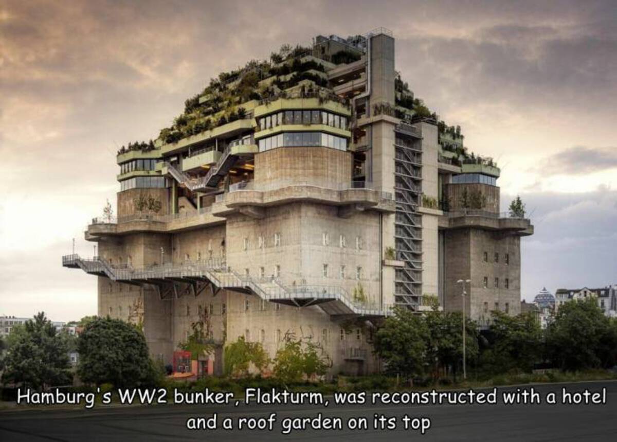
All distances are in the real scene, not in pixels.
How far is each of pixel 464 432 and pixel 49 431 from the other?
2391cm

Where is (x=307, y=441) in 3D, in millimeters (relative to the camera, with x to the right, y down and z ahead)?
(-41, 11819, 46312)

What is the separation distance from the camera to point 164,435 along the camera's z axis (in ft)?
157

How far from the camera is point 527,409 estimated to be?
64.3m

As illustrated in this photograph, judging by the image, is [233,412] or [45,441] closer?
[45,441]

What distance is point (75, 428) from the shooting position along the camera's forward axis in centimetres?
5162

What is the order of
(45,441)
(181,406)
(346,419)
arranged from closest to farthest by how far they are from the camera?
(45,441) → (346,419) → (181,406)

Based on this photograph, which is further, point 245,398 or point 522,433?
point 245,398

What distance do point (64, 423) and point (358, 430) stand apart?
61.9 feet

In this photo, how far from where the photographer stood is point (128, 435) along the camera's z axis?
47906mm

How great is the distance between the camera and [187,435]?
48.4m

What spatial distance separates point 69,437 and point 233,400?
3107 cm

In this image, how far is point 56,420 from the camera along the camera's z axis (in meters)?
57.0

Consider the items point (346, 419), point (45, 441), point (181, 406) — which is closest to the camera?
point (45, 441)

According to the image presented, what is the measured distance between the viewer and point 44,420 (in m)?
57.4

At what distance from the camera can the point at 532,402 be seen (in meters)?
71.4

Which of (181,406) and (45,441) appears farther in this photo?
(181,406)

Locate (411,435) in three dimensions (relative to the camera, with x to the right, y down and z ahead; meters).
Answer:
(5.81, 12.08, 48.59)

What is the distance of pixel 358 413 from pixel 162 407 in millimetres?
17028

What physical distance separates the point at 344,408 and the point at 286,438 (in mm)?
18975

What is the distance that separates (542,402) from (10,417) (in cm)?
4127

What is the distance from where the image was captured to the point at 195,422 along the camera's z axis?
54.5 meters

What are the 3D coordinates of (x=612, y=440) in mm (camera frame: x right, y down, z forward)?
(16400, 11812, 46500)
